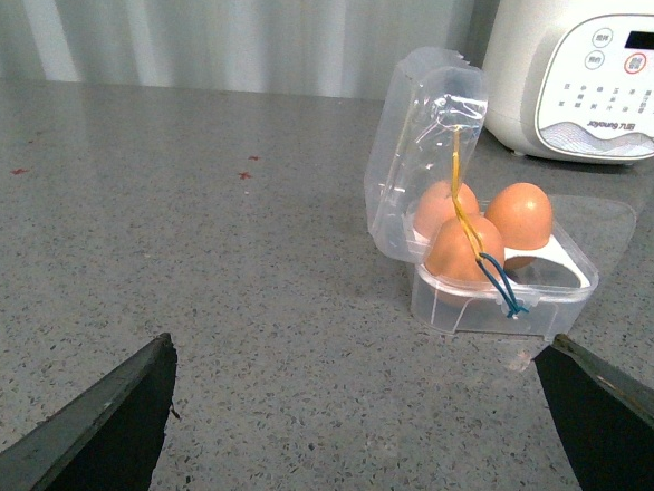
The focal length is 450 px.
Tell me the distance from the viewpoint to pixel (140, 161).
17.3 inches, roughly.
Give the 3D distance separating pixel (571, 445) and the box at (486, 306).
Straight line: 6.0 inches.
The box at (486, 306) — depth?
Close to 9.4 inches.
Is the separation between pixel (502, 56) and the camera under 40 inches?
Yes.
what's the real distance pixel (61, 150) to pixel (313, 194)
Approximately 10.8 inches.
